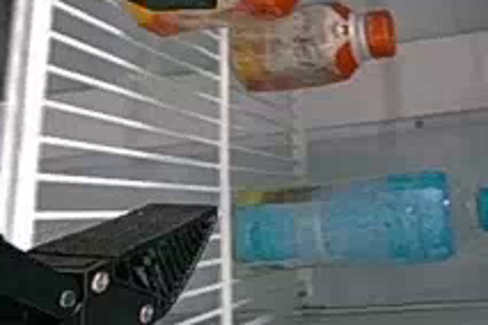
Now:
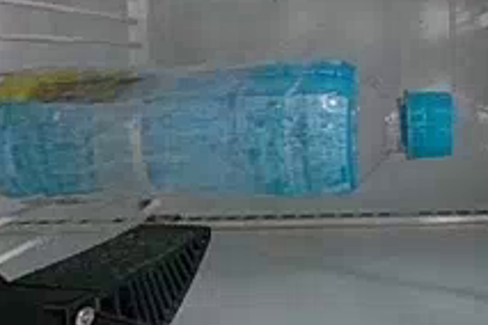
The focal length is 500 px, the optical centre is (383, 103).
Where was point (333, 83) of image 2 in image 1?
[432, 183]
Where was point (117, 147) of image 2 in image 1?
[307, 228]
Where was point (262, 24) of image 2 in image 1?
[382, 160]
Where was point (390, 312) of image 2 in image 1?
out of view
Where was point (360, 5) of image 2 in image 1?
[451, 142]
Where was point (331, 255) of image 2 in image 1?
[439, 323]
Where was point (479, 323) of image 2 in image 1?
out of view
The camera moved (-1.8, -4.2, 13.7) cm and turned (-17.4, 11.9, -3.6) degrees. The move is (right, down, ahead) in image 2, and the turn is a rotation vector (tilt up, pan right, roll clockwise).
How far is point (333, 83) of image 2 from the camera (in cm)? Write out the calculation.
Same point in image 1: (432, 183)
Lens distortion: small
Without the rotation = (432, 183) rotated by (17.4, -11.9, 3.6) degrees = (327, 29)
Parallax in y = 29 − 83 = -54 px
Pixels from centre = 29 − 103 = -74 px
Depth = (focal length × move down − pixels from centre × move ahead) / parallax = (500 × (-4.2) − (-74) × 13.7) / (-54) = (-2100 − (-1013.8)) / (-54) = -1086.2 / (-54) = 20.1 cm
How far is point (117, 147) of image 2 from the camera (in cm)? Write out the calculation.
Same point in image 1: (307, 228)
Lens distortion: small
Without the rotation = (307, 228) rotated by (17.4, -11.9, 3.6) degrees = (195, 67)
Parallax in y = 67 − 147 = -80 px
Pixels from centre = 67 − 103 = -36 px
Depth = (focal length × move down − pixels from centre × move ahead) / parallax = (500 × (-4.2) − (-36) × 13.7) / (-80) = (-2100 − (-493.2)) / (-80) = -1606.8 / (-80) = 20.1 cm
